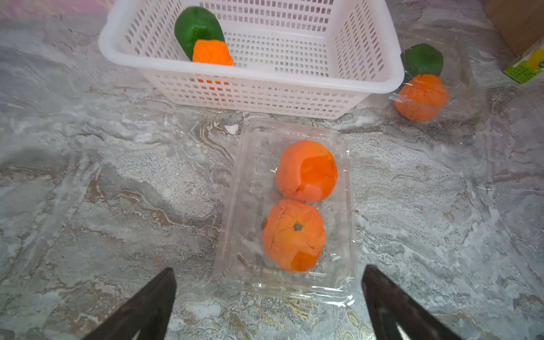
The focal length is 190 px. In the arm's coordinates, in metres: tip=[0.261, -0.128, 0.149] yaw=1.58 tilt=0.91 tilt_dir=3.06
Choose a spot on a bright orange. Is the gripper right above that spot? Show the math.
Bright orange: at (293, 231)
Spot straight below the gripper: (255, 266)
Offset right in the image ≈ 0.032 m
Offset up in the image ≈ 0.030 m
Image right, in the arm's axes = (cos(yaw), sin(yaw)) = (cos(1.58), sin(1.58)) = (-0.009, 1.000)
Image up, in the arm's axes = (-sin(yaw), cos(yaw)) = (-1.000, -0.009)
Move = offset right × image right + offset up × image up = 0.032 × (-0.009, 1.000) + 0.030 × (-1.000, -0.009) = (-0.030, 0.032) m
Target = tip + move = (0.261, -0.128) + (-0.030, 0.032) = (0.231, -0.096) m
Distance to move = √((-0.030)² + 0.032²) = 0.044 m
Lined up (within 0.02 m)? 0.044 ≥ 0.02, so no
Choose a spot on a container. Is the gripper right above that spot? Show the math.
Container: at (244, 269)
Spot straight below the gripper: (255, 266)
Offset right in the image ≈ -0.013 m
Offset up in the image ≈ -0.003 m
Image right, in the arm's axes = (cos(yaw), sin(yaw)) = (cos(1.58), sin(1.58)) = (-0.009, 1.000)
Image up, in the arm's axes = (-sin(yaw), cos(yaw)) = (-1.000, -0.009)
Move = offset right × image right + offset up × image up = -0.013 × (-0.009, 1.000) + (-0.003) × (-1.000, -0.009) = (0.003, -0.013) m
Target = tip + move = (0.261, -0.128) + (0.003, -0.013) = (0.264, -0.141) m
Distance to move = √(0.003² + (-0.013)²) = 0.013 m
Lined up (within 0.02 m)? 0.013 < 0.02, so yes
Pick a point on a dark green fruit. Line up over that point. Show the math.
Dark green fruit: at (422, 57)
Spot straight below the gripper: (255, 266)
Offset right in the image ≈ 0.266 m
Offset up in the image ≈ 0.295 m
Image right, in the arm's axes = (cos(yaw), sin(yaw)) = (cos(1.58), sin(1.58)) = (-0.009, 1.000)
Image up, in the arm's axes = (-sin(yaw), cos(yaw)) = (-1.000, -0.009)
Move = offset right × image right + offset up × image up = 0.266 × (-0.009, 1.000) + 0.295 × (-1.000, -0.009) = (-0.297, 0.263) m
Target = tip + move = (0.261, -0.128) + (-0.297, 0.263) = (-0.036, 0.135) m
Distance to move = √((-0.297)² + 0.263²) = 0.397 m
Already lined up (within 0.02 m)? 0.397 ≥ 0.02, so no
